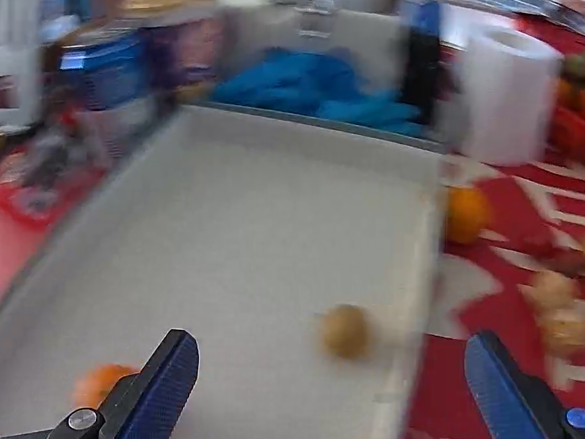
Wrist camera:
1. Across the image, toward the brown kiwi-like fruit at column 344, row 331, which way does the paper towel roll at column 513, row 95 need to go? Left or right?
Left
2. camera-relative depth of the brown kiwi-like fruit at column 344, row 331 versus the white tray at column 235, row 201: farther or closer?
Closer
3. If the robot picked up the paper towel roll at column 513, row 95, which way would it have to carry it in the image to reach the white tray at column 235, row 201, down or up?
Down
4. In the photo, is the white tray at column 235, row 201 further right or further left than the paper towel roll at column 513, row 95?
Left
5. Looking at the paper towel roll at column 513, row 95, would the brown kiwi-like fruit at column 344, row 331 have to come closer to the camera or go farther from it to end up there?
Farther
